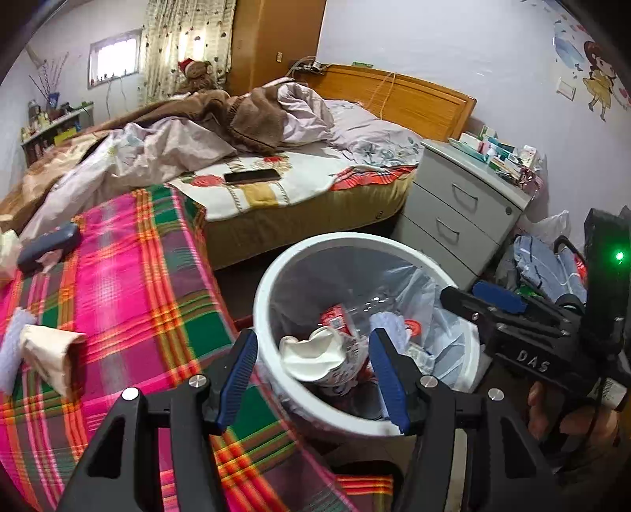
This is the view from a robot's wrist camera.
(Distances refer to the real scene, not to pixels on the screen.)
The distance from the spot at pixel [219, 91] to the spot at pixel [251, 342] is 891mm.
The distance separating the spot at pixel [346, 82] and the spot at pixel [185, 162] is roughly 1228mm.
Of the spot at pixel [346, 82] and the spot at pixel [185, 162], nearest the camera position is the spot at pixel [185, 162].
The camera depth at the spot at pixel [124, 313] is 181mm.
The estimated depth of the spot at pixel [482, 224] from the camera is 593mm.
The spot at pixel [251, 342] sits 110mm from the camera.
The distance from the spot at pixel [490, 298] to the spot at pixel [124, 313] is 347mm.
